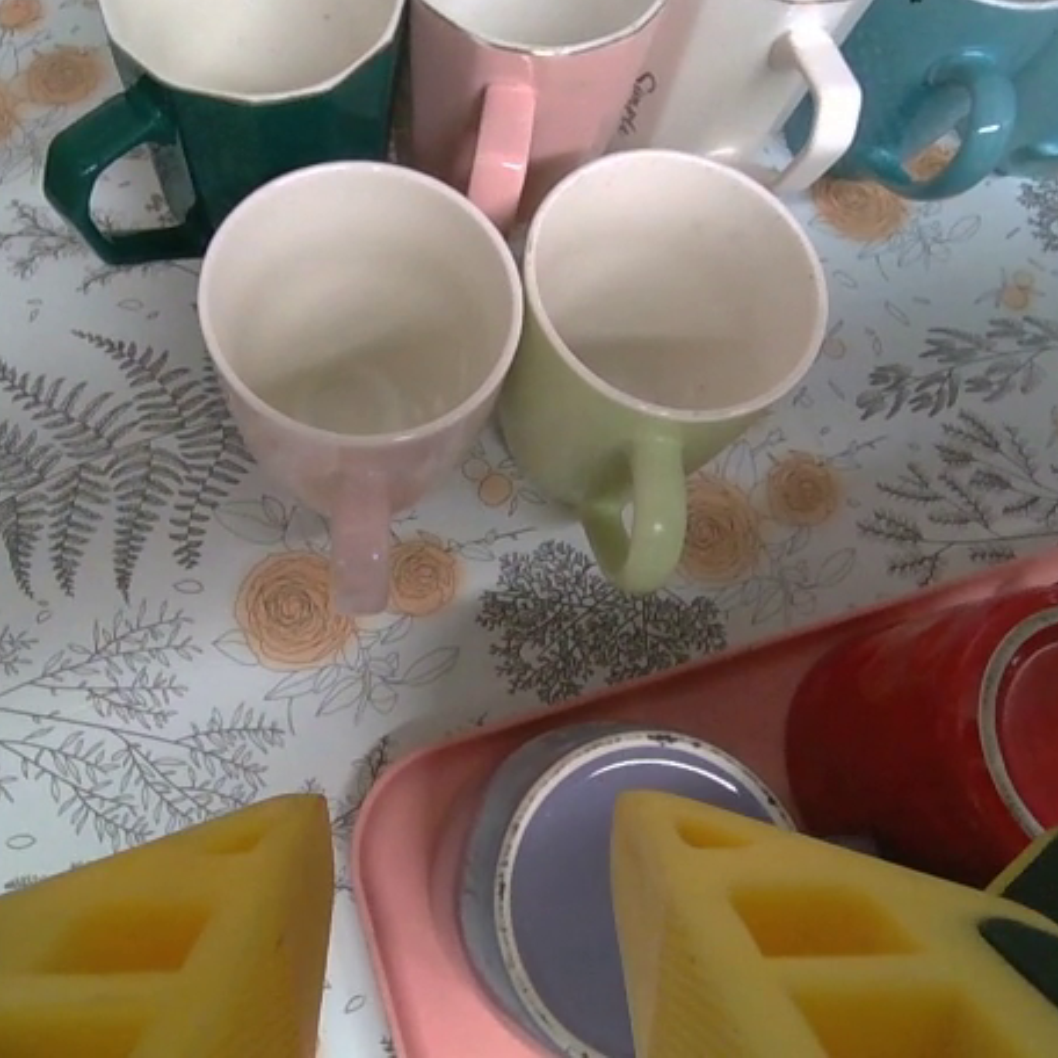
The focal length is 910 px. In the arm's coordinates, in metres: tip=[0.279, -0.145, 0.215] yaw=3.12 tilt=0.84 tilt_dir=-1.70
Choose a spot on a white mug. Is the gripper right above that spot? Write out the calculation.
White mug: pixel (759, 15)
Going straight down, the gripper lands at: (390, 854)
Offset right in the picture ≈ 0.102 m
Offset up in the picture ≈ 0.233 m
Picture right, in the arm's axes = (cos(yaw), sin(yaw)) = (cos(3.12), sin(3.12)) = (-1.000, 0.022)
Picture up, in the arm's axes = (-sin(yaw), cos(yaw)) = (-0.022, -1.000)
Move = offset right × picture right + offset up × picture up = 0.102 × (-1.000, 0.022) + 0.233 × (-0.022, -1.000) = (-0.107, -0.231) m
New position = tip + move = (0.279, -0.145) + (-0.107, -0.231) = (0.172, -0.376) m
Distance to move = √((-0.107)² + (-0.231)²) = 0.255 m
Lined up (within 0.02 m)? 0.255 ≥ 0.02, so no
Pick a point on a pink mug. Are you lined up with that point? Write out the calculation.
Pink mug: pixel (518, 105)
Going straight down, the gripper lands at: (390, 854)
Offset right in the picture ≈ 0.028 m
Offset up in the picture ≈ 0.195 m
Picture right, in the arm's axes = (cos(yaw), sin(yaw)) = (cos(3.12), sin(3.12)) = (-1.000, 0.022)
Picture up, in the arm's axes = (-sin(yaw), cos(yaw)) = (-0.022, -1.000)
Move = offset right × picture right + offset up × picture up = 0.028 × (-1.000, 0.022) + 0.195 × (-0.022, -1.000) = (-0.032, -0.194) m
New position = tip + move = (0.279, -0.145) + (-0.032, -0.194) = (0.247, -0.339) m
Distance to move = √((-0.032)² + (-0.194)²) = 0.197 m
Lined up (within 0.02 m)? 0.197 ≥ 0.02, so no
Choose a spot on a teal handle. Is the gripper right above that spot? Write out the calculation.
Teal handle: pixel (131, 119)
Going straight down, the gripper lands at: (390, 854)
Offset right in the picture ≈ -0.077 m
Offset up in the picture ≈ 0.180 m
Picture right, in the arm's axes = (cos(yaw), sin(yaw)) = (cos(3.12), sin(3.12)) = (-1.000, 0.022)
Picture up, in the arm's axes = (-sin(yaw), cos(yaw)) = (-0.022, -1.000)
Move = offset right × picture right + offset up × picture up = -0.077 × (-1.000, 0.022) + 0.180 × (-0.022, -1.000) = (0.073, -0.182) m
New position = tip + move = (0.279, -0.145) + (0.073, -0.182) = (0.352, -0.327) m
Distance to move = √(0.073² + (-0.182)²) = 0.196 m
Lined up (within 0.02 m)? 0.196 ≥ 0.02, so no
